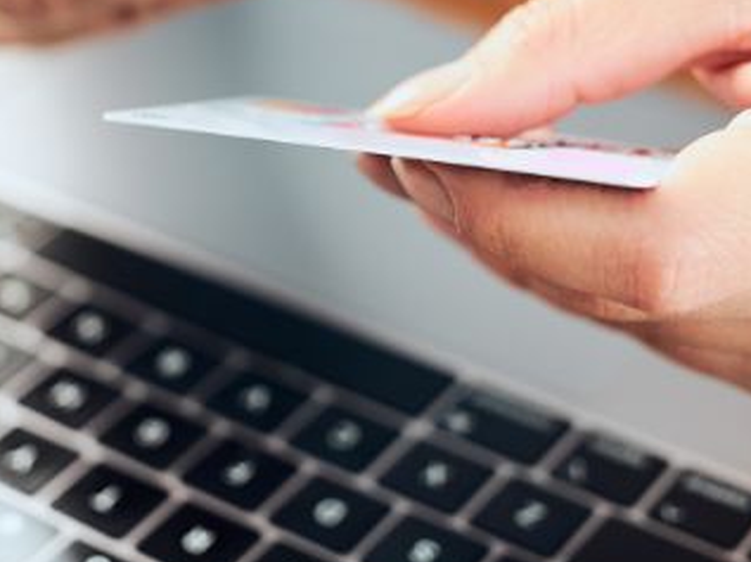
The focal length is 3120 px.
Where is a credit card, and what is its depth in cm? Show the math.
Location: (408, 148)
Edge pixels: (105, 115), (669, 167)
Apparent size = √((669 − 105)² + (167 − 115)²) = 566 px
Actual size ≈ 8.2 cm
Depth = focal length × actual size ÷ apparent size = 3120 × 8.2 ÷ 566 = 45.2 cm
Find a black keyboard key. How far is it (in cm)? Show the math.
Location: (257, 323)
Edge pixels: (48, 243), (437, 394)
Apparent size = √((437 − 48)² + (394 − 243)²) = 417 px
Actual size ≈ 7.3 cm
Depth = focal length × actual size ÷ apparent size = 3120 × 7.3 ÷ 417 = 54.6 cm
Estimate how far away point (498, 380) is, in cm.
53.0
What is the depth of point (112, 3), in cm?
58.7
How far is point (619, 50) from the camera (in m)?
0.479
